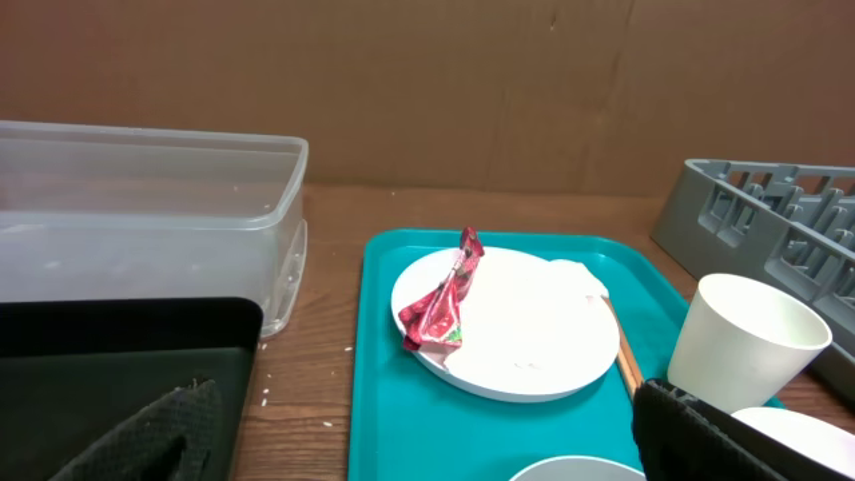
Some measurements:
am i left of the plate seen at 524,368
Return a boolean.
true
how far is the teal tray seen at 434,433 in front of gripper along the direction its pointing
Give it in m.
0.125 m
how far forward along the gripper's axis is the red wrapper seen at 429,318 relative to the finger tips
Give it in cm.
18.5 cm
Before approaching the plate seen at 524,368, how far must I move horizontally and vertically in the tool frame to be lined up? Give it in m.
0.073 m right and 0.159 m down
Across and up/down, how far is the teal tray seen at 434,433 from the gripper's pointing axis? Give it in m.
0.004 m right and 0.161 m down
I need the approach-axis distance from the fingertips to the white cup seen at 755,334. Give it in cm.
13.7 cm
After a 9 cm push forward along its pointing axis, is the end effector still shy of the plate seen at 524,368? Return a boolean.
true
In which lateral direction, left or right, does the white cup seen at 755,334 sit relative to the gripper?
right
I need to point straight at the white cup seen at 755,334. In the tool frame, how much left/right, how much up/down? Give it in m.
0.197 m right and 0.091 m down
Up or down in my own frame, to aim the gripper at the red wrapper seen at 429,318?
down
